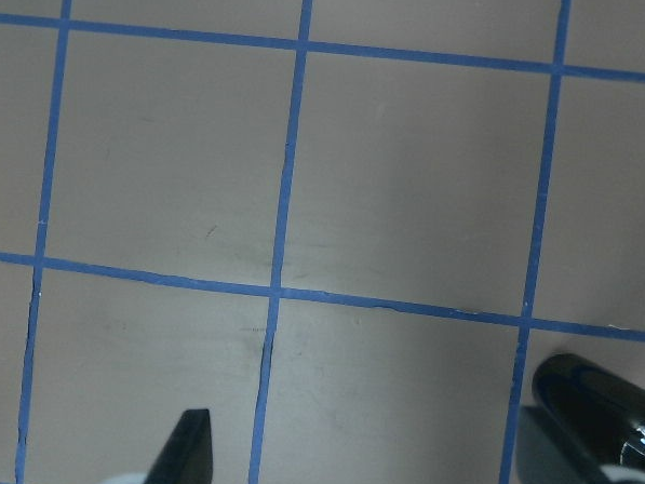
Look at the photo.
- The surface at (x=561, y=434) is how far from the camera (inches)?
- About 4.9 in
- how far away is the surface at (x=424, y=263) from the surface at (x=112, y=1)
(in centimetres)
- About 39.8 cm
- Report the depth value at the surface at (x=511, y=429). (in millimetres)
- About 479 mm
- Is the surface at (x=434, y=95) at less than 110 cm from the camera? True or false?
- True
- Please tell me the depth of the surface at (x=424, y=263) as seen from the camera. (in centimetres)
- About 47.8 cm
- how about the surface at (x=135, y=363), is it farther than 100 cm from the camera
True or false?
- False
